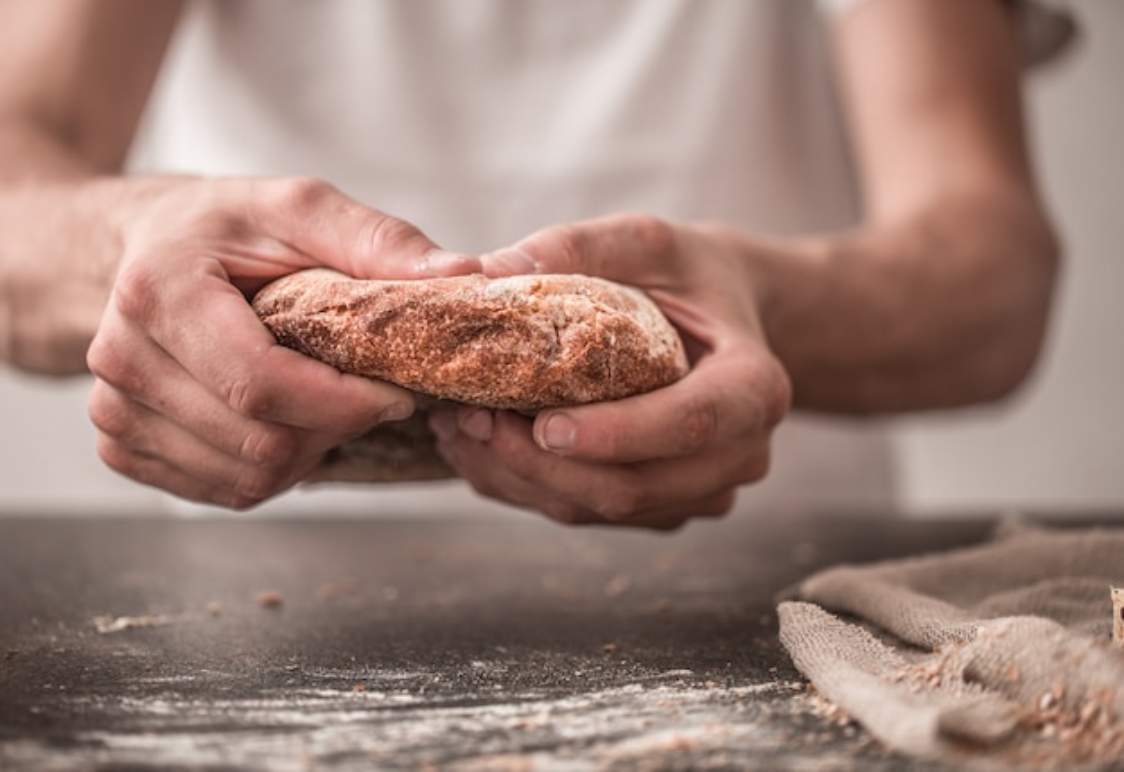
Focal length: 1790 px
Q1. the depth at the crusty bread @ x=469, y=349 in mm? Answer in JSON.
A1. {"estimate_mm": 614}

